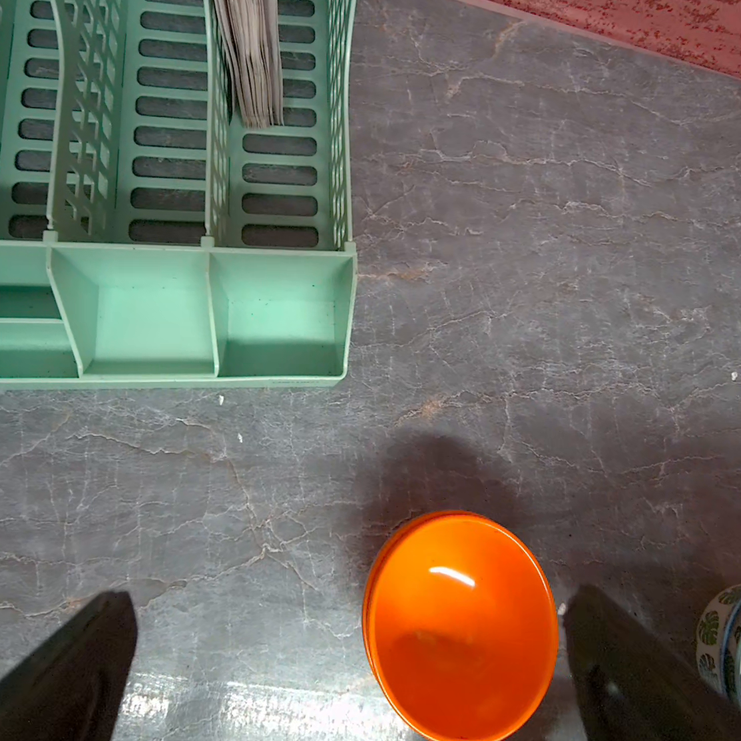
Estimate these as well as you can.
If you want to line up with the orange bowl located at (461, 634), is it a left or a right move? Compared with the jaws, the orange bowl located at (461, 634) is off to the right.
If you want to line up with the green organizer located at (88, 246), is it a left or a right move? Compared with the jaws, the green organizer located at (88, 246) is off to the left.
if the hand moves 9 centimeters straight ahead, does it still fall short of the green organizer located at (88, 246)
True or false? True.
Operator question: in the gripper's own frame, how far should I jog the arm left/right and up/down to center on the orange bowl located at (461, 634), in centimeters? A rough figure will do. The alignment correction needed for the orange bowl located at (461, 634) in the gripper frame is 7 centimeters right and 20 centimeters down.
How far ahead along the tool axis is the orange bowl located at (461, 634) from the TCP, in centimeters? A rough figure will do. The axial distance from the jaws to the orange bowl located at (461, 634) is 12 centimeters.
